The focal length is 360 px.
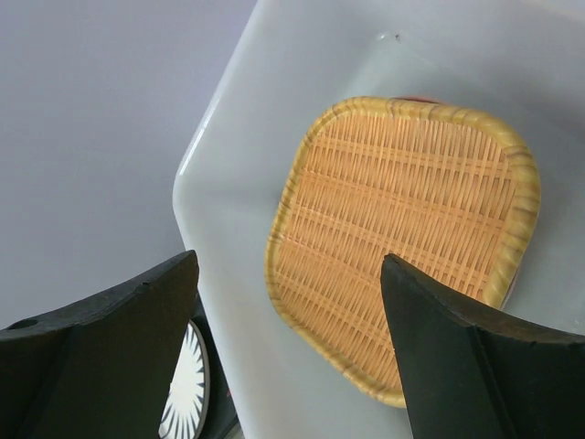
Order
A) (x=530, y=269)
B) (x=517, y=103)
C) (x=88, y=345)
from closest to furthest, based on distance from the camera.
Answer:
(x=88, y=345) < (x=530, y=269) < (x=517, y=103)

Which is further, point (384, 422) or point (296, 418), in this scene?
point (384, 422)

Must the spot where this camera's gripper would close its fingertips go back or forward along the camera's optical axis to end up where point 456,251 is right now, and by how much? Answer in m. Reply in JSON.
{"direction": "forward", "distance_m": 0.075}

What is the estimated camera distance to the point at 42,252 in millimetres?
450

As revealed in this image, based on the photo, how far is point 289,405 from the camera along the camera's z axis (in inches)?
10.30

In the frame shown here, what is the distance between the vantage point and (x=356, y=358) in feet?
0.844

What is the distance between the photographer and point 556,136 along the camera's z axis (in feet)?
0.794

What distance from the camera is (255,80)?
36.2 centimetres

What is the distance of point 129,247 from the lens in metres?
0.510

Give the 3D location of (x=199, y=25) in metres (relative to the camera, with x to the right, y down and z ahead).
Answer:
(-0.099, -0.191, 0.353)

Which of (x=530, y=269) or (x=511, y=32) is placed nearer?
(x=511, y=32)

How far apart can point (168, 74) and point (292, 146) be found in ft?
0.506

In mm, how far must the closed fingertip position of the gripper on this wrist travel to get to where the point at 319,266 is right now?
159

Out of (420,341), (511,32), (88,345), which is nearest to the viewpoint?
(88,345)

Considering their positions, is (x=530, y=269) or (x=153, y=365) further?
(x=530, y=269)

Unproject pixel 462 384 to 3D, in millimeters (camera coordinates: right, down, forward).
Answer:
(34, 35, 74)

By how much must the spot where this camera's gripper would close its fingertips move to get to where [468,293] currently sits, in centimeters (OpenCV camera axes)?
(10.5, 2.6, 6.2)

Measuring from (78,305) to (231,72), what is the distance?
311 mm

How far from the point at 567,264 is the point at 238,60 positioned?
0.318 meters

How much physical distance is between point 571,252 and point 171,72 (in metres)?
0.382

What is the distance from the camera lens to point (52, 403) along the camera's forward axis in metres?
0.065

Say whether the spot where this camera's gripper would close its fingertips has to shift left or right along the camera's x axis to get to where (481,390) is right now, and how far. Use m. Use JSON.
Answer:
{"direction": "right", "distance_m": 0.039}

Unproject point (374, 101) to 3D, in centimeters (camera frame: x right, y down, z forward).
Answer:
(5.6, -8.6, 26.7)

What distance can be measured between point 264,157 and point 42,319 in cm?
35.9

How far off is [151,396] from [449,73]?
0.322m

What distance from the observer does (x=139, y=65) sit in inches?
13.95

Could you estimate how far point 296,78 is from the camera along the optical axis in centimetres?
37.6
